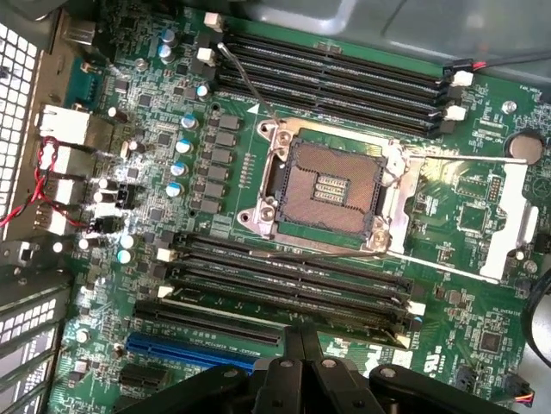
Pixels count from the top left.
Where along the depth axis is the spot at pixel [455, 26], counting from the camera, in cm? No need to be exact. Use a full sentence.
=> From the viewpoint of this photo, the spot at pixel [455, 26] is 17 cm away.
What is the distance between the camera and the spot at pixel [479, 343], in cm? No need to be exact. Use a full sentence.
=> Along the camera's viewing axis, the spot at pixel [479, 343] is 21 cm out.
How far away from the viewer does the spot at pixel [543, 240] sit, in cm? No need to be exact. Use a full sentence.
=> From the lens, the spot at pixel [543, 240] is about 21 cm away.
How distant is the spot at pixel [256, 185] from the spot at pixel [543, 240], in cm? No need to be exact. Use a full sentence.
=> The vector from the spot at pixel [543, 240] to the spot at pixel [256, 185] has a length of 18 cm.
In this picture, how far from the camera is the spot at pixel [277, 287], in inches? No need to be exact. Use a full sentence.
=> Along the camera's viewing axis, the spot at pixel [277, 287] is 8 in out.
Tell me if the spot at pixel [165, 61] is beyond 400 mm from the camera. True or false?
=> false
